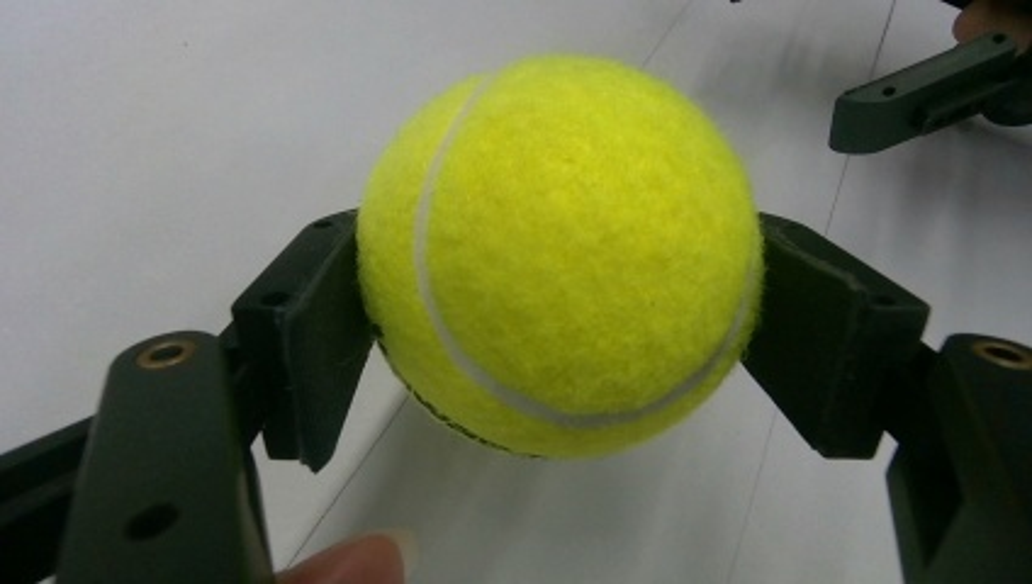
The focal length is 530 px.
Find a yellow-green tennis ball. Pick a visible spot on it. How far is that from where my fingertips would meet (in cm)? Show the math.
Where the fingertips would meet: at (538, 269), depth ≈ 10.8 cm
Yellow-green tennis ball: at (561, 266), depth ≈ 7.3 cm
Forward = object depth - fingertip depth = 7.3 - 10.8 = -3.5 cm
Right of the fingertips ≈ 0.2 cm
Down from the fingertips ≈ 0.1 cm
Total distance = sqrt(forward^2 + right^2 + down^2) = sqrt((-3.5)^2 + 0.2^2 + 0.1^2) = 3.5 cm
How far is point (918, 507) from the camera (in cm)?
6.9
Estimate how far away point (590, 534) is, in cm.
12.9
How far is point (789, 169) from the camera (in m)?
0.212
